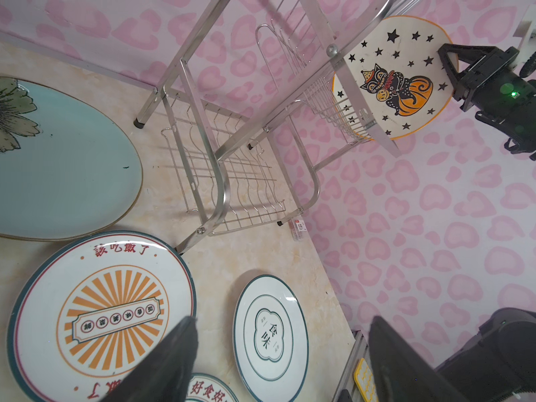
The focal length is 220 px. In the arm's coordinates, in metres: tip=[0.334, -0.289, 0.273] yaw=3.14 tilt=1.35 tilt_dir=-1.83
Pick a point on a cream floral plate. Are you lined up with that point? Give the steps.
Cream floral plate: pixel (270, 330)
Spot straight below the gripper: (77, 390)
Offset right in the image ≈ 0.267 m
Offset up in the image ≈ 0.103 m
Image right, in the arm's axes = (cos(yaw), sin(yaw)) = (cos(3.14), sin(3.14)) = (-1.000, 0.002)
Image up, in the arm's axes = (-sin(yaw), cos(yaw)) = (-0.002, -1.000)
Move = offset right × image right + offset up × image up = 0.267 × (-1.000, 0.002) + 0.103 × (-0.002, -1.000) = (-0.267, -0.102) m
Target = tip + move = (0.334, -0.289) + (-0.267, -0.102) = (0.067, -0.391) m
Distance to move = √((-0.267)² + (-0.102)²) = 0.286 m
Lined up (within 0.02 m)? 0.286 ≥ 0.02, so no
